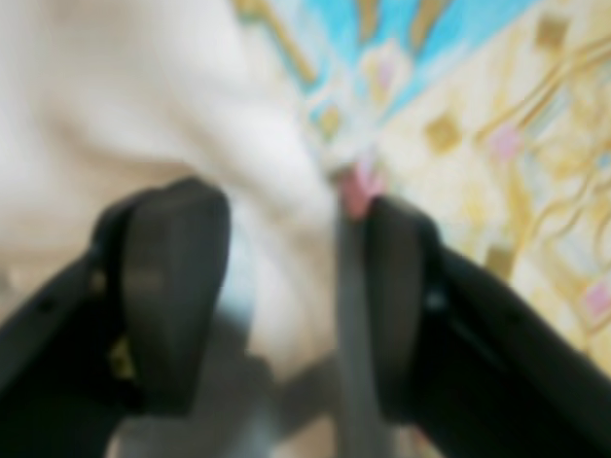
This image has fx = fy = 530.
Can you tell me whether the spot at pixel 95,123 or the spot at pixel 410,336 is closer to the camera?
Answer:
the spot at pixel 410,336
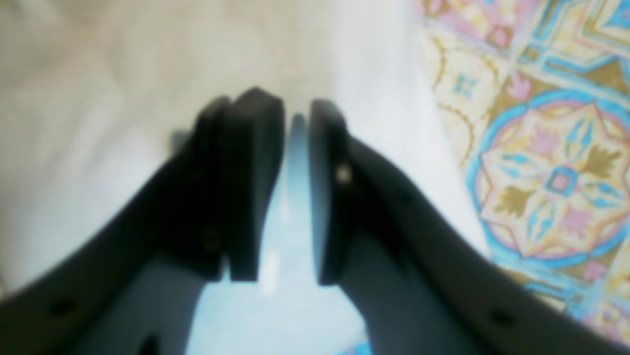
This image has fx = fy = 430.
Can you tell me whether the spot at pixel 126,315 or the spot at pixel 31,181 is closer to the camera?
Answer:
the spot at pixel 126,315
